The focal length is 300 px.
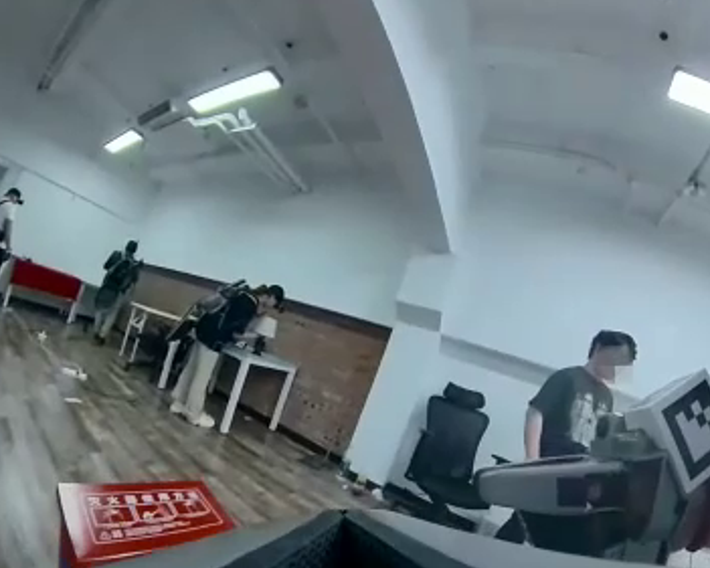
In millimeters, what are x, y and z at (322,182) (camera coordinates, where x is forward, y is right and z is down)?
(3863, -390, -1268)

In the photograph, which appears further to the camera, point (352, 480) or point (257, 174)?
point (257, 174)

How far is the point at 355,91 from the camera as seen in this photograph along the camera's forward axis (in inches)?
105.22

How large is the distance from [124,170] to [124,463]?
577.0 cm

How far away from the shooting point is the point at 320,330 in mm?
3196

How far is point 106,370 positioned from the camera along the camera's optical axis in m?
2.56

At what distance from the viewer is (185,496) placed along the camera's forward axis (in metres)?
0.52

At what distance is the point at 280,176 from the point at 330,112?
107.7 cm

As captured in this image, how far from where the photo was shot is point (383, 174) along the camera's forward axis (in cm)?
355.3

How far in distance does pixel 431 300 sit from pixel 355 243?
3.870 feet

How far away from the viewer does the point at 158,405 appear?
7.639 feet

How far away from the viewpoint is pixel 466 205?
8.968ft

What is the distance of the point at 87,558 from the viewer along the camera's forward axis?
247 mm

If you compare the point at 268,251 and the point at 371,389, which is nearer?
the point at 371,389

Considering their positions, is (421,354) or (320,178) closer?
(421,354)

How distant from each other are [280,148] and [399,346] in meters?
2.85

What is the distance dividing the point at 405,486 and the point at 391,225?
8.266 feet

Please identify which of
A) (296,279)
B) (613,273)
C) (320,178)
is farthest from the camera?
(320,178)

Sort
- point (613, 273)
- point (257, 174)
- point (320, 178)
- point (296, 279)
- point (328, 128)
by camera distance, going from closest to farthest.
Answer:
1. point (613, 273)
2. point (328, 128)
3. point (296, 279)
4. point (320, 178)
5. point (257, 174)

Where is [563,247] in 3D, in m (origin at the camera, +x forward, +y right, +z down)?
(2.450, 1.787, -0.387)

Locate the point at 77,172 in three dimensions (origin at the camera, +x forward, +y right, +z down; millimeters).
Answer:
(4258, -4687, -2234)

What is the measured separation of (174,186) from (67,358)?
4046 millimetres

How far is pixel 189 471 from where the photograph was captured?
1.45 metres
